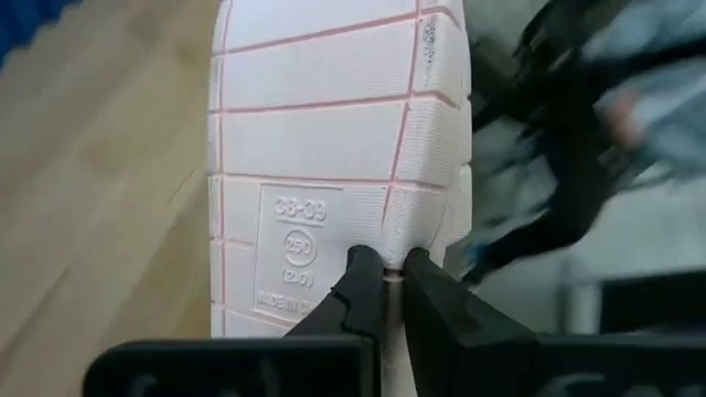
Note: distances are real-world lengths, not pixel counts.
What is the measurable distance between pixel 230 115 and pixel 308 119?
0.04 metres

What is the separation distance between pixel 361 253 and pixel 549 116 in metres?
0.65

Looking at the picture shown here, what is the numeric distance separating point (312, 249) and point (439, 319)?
0.06 meters

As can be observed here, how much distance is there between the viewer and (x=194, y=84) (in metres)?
0.36

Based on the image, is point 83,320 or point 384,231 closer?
point 384,231

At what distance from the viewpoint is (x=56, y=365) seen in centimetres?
24.5

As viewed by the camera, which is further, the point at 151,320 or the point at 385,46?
the point at 151,320

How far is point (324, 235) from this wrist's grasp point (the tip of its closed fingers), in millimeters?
21

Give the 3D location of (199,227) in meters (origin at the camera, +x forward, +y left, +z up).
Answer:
(0.319, 0.140, -0.023)

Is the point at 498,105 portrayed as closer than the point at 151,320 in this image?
No

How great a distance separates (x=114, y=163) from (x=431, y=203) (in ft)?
0.99

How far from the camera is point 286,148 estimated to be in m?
0.12

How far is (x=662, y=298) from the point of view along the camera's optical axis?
1.71 meters

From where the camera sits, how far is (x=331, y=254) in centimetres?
10.9

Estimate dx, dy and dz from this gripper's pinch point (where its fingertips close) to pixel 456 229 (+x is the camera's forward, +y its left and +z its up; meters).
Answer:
(0.009, -0.023, 0.010)

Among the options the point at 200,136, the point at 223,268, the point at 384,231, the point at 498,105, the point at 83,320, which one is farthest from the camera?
the point at 498,105

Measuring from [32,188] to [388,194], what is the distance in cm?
30.3

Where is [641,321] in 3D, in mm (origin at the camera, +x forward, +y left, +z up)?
(1720, -1391, -583)

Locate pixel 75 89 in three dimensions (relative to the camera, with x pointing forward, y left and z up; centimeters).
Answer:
(30.1, 23.9, 9.5)

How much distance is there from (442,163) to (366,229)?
29 mm

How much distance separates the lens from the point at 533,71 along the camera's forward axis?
59.5 cm

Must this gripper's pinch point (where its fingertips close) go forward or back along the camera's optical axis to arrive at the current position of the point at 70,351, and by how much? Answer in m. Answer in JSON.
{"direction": "forward", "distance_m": 0.141}

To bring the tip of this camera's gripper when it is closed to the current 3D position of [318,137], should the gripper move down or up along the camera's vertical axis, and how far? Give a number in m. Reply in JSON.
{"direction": "up", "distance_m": 0.039}

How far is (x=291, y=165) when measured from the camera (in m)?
0.12

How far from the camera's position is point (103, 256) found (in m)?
0.28

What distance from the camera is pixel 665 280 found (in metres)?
1.74

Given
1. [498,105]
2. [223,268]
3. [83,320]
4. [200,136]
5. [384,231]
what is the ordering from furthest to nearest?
[498,105] > [200,136] > [83,320] > [223,268] > [384,231]
